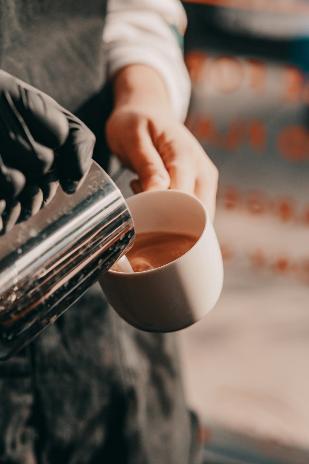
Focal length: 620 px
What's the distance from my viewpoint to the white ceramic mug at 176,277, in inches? 18.3 inches
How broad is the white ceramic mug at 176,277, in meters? 0.093 meters
